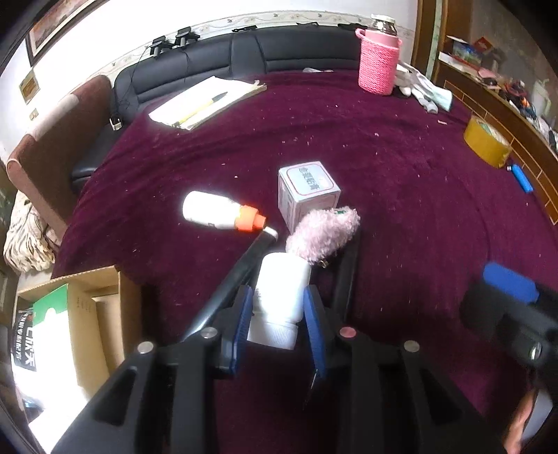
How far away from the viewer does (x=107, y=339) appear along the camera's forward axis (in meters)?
0.125

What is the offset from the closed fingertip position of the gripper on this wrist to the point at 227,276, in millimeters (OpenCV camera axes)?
(-36, -6, 15)

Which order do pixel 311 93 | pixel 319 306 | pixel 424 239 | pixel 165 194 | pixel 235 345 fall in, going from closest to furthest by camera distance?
pixel 235 345, pixel 319 306, pixel 424 239, pixel 165 194, pixel 311 93

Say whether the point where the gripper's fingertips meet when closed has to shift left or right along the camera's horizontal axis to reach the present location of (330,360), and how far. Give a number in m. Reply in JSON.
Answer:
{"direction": "right", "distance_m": 0.018}

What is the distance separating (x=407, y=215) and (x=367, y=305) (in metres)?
0.099

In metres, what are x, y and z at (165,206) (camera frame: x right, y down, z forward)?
(-0.118, -0.031, 0.200)

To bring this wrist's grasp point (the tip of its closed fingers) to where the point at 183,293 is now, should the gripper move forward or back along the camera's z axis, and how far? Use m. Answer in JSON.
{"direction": "forward", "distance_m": 0.020}

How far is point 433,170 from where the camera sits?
211 mm

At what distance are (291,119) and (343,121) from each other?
7.5 cm

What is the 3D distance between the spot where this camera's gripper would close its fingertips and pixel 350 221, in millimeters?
65

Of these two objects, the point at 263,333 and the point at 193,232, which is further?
the point at 193,232

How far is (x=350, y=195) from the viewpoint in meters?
0.193

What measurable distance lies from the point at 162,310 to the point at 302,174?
148 mm

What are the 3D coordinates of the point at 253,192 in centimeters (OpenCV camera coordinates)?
(-2.4, -4.1, 20.2)

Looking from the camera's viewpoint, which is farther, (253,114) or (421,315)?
(253,114)

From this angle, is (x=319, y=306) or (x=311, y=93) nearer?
(x=319, y=306)

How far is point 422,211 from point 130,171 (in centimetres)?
36.3

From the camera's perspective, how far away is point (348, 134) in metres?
0.250

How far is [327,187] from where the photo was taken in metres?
0.140

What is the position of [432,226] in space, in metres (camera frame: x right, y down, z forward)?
(0.149, -0.009, 0.169)

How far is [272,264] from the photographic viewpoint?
0.129m

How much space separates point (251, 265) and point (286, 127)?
20.3cm

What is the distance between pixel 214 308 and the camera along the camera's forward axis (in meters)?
0.132

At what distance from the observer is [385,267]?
0.502ft

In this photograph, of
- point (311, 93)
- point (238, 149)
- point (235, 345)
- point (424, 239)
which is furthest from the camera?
point (311, 93)

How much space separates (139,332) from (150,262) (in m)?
0.065

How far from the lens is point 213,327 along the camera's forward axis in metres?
0.080
